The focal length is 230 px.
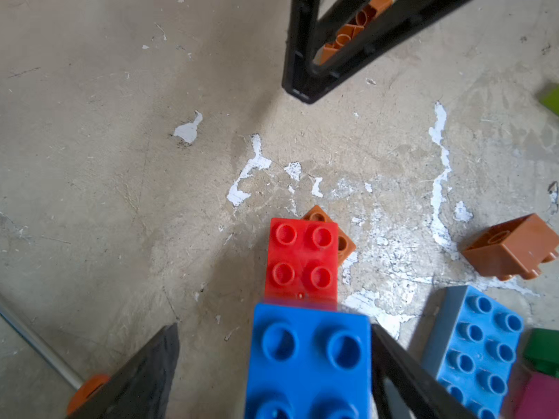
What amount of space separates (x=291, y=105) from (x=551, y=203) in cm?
21.1

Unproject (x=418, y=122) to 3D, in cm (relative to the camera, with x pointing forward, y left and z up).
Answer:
(20.2, -11.8, 6.9)

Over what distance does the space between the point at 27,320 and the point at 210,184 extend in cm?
14.7

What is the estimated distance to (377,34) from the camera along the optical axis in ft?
0.259

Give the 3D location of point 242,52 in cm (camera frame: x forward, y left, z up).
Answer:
(22.9, 3.7, 14.5)

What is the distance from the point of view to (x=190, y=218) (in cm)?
17.5

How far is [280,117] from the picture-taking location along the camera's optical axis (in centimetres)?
20.4

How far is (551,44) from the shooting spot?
9.10 inches

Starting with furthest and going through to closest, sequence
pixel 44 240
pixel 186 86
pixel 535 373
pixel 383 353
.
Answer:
pixel 186 86
pixel 44 240
pixel 535 373
pixel 383 353

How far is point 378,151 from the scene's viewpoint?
0.634 feet

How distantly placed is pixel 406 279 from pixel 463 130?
132 mm

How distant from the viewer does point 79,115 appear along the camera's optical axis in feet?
0.675

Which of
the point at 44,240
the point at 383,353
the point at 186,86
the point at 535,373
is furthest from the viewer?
the point at 186,86

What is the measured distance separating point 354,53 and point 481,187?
16.5 centimetres

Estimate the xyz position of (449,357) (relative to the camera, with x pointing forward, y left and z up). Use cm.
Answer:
(13.1, -9.2, -7.5)

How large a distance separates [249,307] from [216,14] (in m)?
0.276

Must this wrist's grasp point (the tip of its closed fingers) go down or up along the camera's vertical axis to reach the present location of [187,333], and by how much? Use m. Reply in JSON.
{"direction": "down", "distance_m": 0.026}

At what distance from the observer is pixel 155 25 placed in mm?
242

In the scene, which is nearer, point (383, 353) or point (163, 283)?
point (383, 353)

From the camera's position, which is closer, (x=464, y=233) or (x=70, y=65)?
(x=464, y=233)

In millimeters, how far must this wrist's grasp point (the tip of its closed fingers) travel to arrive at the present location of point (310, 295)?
22

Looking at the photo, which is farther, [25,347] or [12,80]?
[12,80]

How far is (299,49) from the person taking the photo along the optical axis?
8.8 cm

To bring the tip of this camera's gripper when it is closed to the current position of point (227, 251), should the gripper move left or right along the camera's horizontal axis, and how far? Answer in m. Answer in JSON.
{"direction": "left", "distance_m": 0.035}

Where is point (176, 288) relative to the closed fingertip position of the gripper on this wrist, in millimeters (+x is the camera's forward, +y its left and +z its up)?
(64, 68, -1)

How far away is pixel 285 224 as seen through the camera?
0.106 meters

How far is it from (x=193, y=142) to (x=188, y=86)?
0.060m
